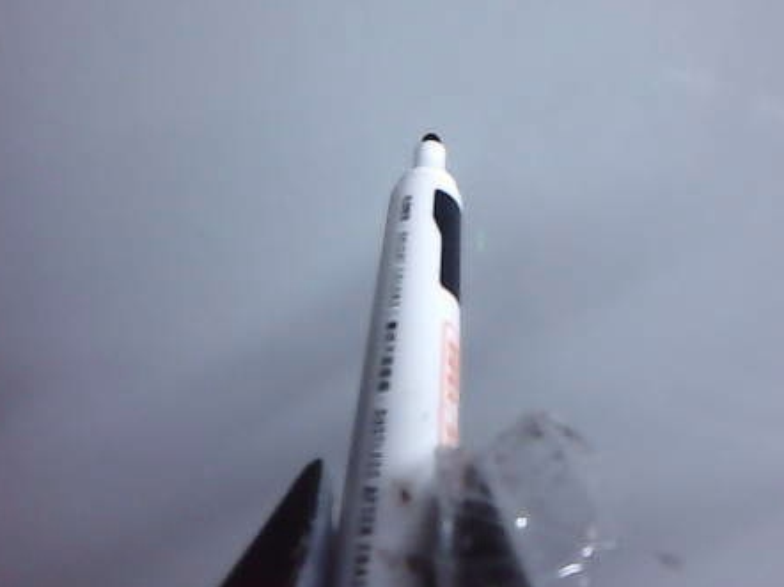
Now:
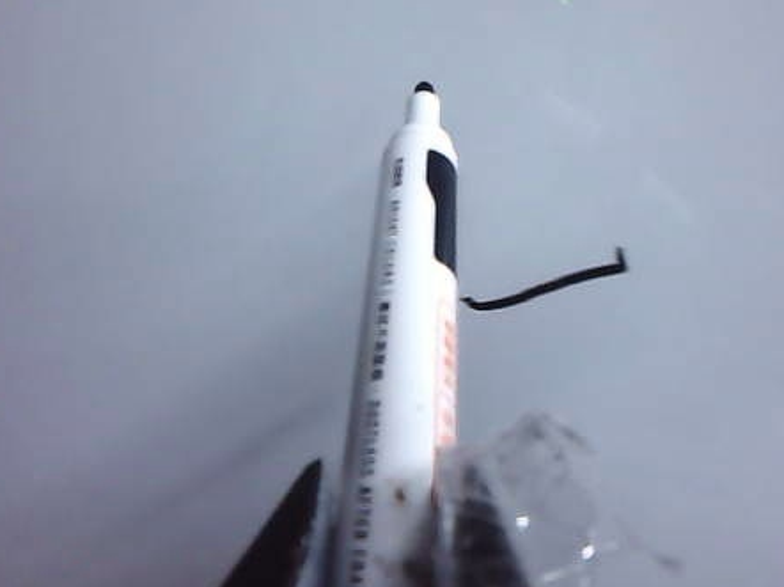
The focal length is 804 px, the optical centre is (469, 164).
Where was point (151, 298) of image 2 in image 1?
[266, 324]
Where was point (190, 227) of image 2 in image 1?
[292, 274]
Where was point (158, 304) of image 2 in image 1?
[271, 328]
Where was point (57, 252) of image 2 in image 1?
[194, 285]
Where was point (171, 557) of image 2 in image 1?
hidden
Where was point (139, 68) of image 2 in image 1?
[248, 151]
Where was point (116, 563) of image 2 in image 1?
[248, 514]
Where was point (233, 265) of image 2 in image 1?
[325, 304]
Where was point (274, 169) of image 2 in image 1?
[353, 232]
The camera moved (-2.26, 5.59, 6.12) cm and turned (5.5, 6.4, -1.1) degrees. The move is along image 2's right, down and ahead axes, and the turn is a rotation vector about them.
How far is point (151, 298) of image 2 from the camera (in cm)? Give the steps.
Same point in image 1: (266, 324)
Lens distortion: small
Without the rotation = (266, 324) rotated by (-5.5, -6.4, 1.1) degrees = (157, 408)
Shift in y = 408 − 298 = 110 px
Pixels from centre = 408 − 164 = 244 px
Depth = (focal length × move down − pixels from centre × move ahead) / shift = (804 × 5.59 − 244 × 6.12) / 110 = (4494.36 − 1493.28) / 110 = 3001.08 / 110 = 27.3 cm
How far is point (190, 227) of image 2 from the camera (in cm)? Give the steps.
Same point in image 1: (292, 274)
Lens distortion: small
Without the rotation = (292, 274) rotated by (-5.5, -6.4, 1.1) degrees = (188, 354)
Shift in y = 354 − 227 = 127 px
Pixels from centre = 354 − 164 = 190 px
Depth = (focal length × move down − pixels from centre × move ahead) / shift = (804 × 5.59 − 190 × 6.12) / 127 = (4494.36 − 1162.8) / 127 = 3331.56 / 127 = 26.2 cm
